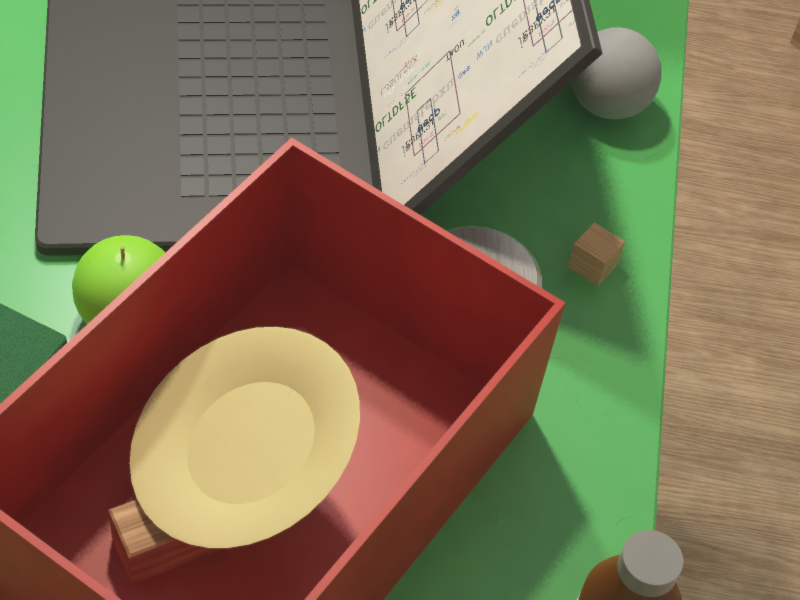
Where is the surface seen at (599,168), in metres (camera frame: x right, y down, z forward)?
(0.145, -0.095, 1.117)

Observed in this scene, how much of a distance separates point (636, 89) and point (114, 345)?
1.433 ft

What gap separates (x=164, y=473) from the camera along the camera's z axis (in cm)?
88.2

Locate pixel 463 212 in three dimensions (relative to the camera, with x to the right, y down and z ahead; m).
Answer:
(0.045, -0.061, 1.080)

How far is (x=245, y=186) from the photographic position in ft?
3.015

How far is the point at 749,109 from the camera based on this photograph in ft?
7.694

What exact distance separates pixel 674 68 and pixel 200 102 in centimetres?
36.6

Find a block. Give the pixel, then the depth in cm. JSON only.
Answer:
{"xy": [596, 254], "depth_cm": 103.5}

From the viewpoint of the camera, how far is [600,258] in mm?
1033

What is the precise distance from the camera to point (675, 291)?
6.951 feet

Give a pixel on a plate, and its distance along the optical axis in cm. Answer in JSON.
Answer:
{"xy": [244, 437], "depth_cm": 88.6}

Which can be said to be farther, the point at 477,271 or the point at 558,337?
the point at 558,337

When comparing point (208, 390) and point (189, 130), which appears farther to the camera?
point (189, 130)

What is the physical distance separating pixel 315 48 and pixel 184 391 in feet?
1.133

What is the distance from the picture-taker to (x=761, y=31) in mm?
2453

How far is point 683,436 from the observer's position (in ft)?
6.484

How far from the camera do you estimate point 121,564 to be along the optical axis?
892 mm

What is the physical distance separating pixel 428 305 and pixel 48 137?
0.306 m

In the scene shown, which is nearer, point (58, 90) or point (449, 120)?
point (449, 120)
